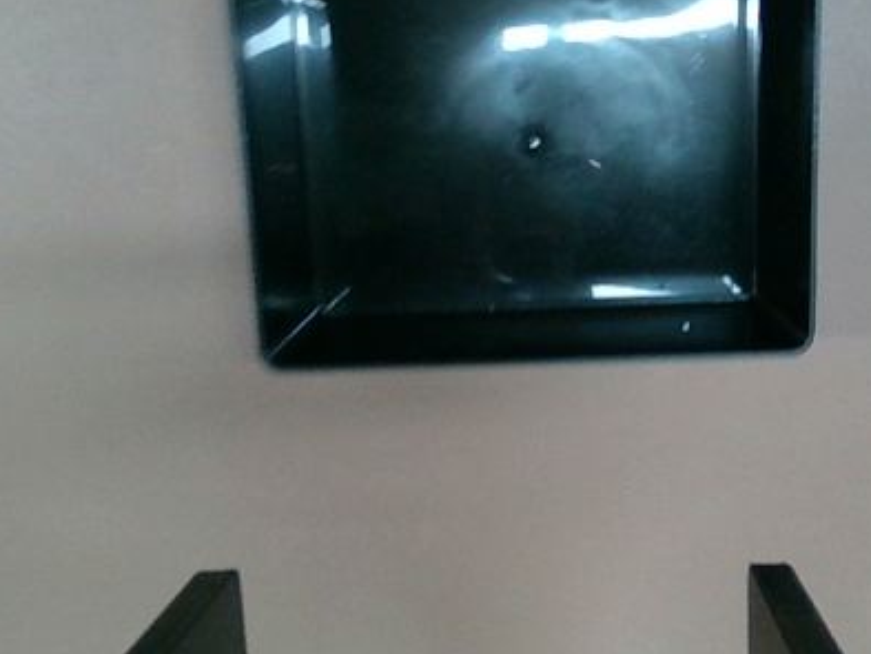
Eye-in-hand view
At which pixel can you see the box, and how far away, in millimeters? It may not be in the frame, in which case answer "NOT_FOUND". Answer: [792, 136], 512 mm
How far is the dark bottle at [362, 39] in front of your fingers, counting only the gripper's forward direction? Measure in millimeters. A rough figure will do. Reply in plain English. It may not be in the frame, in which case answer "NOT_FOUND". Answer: NOT_FOUND
